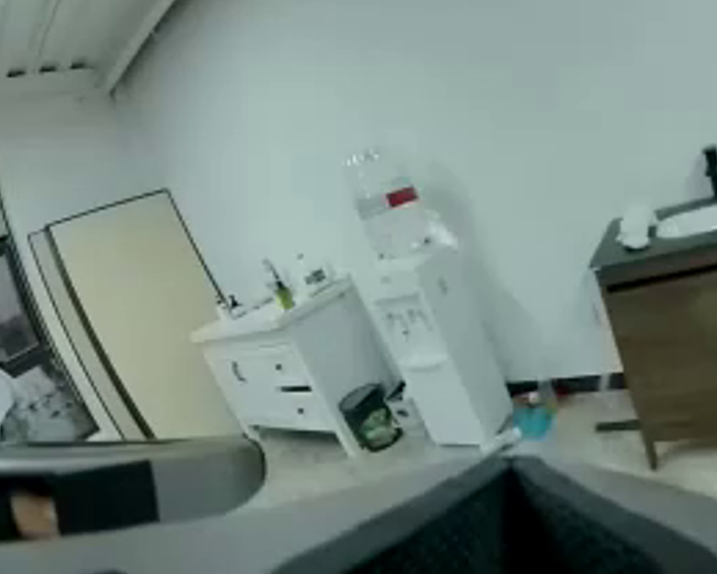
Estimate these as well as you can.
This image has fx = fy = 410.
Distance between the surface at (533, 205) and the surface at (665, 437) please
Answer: 0.91 m
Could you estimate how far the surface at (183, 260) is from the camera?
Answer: 3.05 m
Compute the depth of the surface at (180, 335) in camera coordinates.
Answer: 2.94 m
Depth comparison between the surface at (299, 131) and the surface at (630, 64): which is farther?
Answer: The surface at (299, 131)
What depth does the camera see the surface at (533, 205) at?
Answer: 1.39 m
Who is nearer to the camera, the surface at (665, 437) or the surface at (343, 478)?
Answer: The surface at (665, 437)
